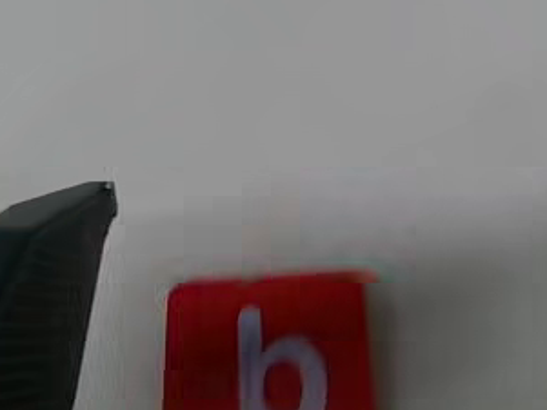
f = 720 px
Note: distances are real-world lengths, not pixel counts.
Query: Please determine how far apart the spot at (502, 305) and the spot at (349, 195) are.
Result: Looks like 3.2 centimetres.
Query: Tell me the distance from the camera to the spot at (453, 229).
Result: The spot at (453, 229) sits about 12.5 centimetres away.
Query: what is distance between the spot at (453, 229) and the spot at (68, 291)
Result: I get 6.9 centimetres.
Query: Quick one: depth of the spot at (278, 175)?
Result: Its depth is about 13.2 centimetres.
